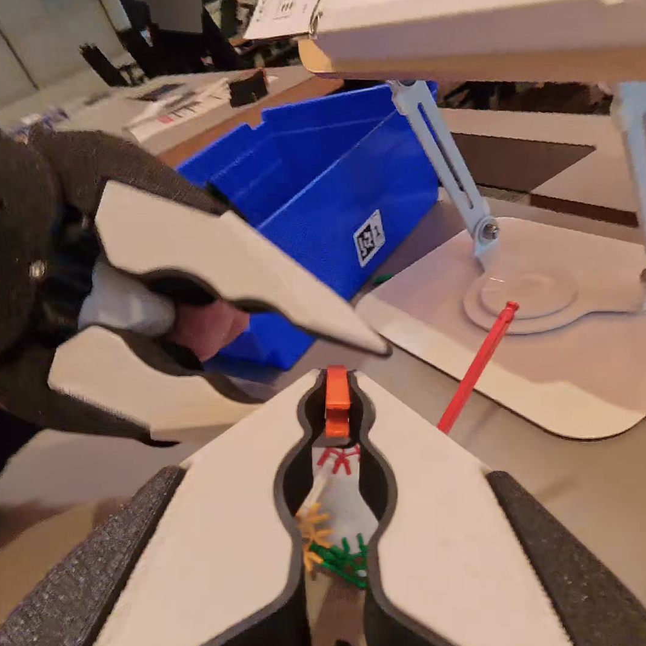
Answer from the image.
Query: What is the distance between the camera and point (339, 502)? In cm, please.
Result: The camera is 25.1 centimetres from point (339, 502).
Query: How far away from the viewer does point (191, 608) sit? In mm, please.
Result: Approximately 62 millimetres.
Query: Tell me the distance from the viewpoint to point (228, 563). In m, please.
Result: The depth is 0.070 metres.
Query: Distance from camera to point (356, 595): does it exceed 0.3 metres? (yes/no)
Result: No.
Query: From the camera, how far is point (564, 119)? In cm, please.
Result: Depth: 58.7 centimetres.
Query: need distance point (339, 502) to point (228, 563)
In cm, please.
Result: approx 19.3 centimetres
